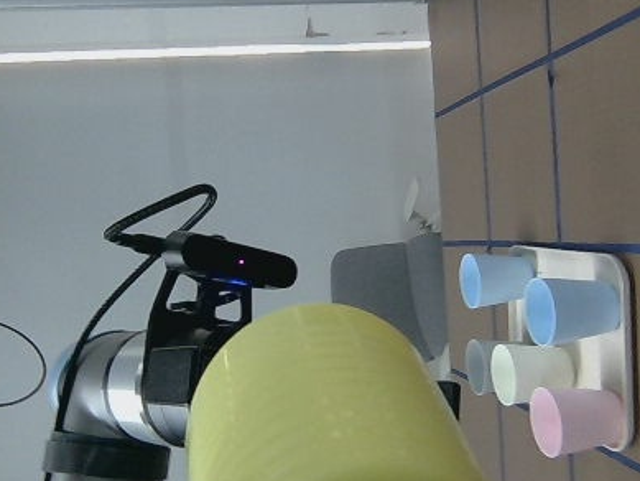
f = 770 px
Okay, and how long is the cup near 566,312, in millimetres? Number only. 99
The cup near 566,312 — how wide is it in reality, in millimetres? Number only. 66
